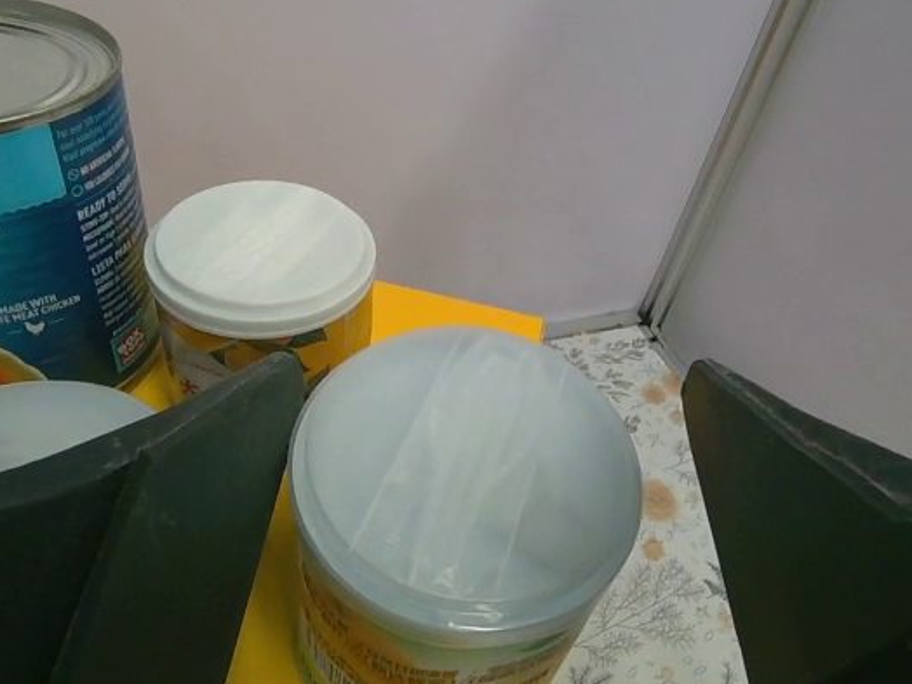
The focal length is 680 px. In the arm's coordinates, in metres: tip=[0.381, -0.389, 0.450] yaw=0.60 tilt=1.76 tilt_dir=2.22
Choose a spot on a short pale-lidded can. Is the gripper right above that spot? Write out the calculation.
Short pale-lidded can: pixel (465, 507)
Where the gripper would land: (480, 387)
Error right in the image ≈ -0.002 m
Error up in the image ≈ -0.029 m
Image right, in the arm's axes = (cos(yaw), sin(yaw)) = (cos(0.60), sin(0.60)) = (0.825, 0.565)
Image up, in the arm's axes = (-sin(yaw), cos(yaw)) = (-0.565, 0.825)
Move = error right × image right + error up × image up = -0.002 × (0.825, 0.565) + (-0.029) × (-0.565, 0.825) = (0.015, -0.025) m
Target = tip + move = (0.381, -0.389) + (0.015, -0.025) = (0.396, -0.414) m
Distance to move = √(0.015² + (-0.025)²) = 0.029 m
Lined up (within 0.02 m)? 0.029 ≥ 0.02, so no
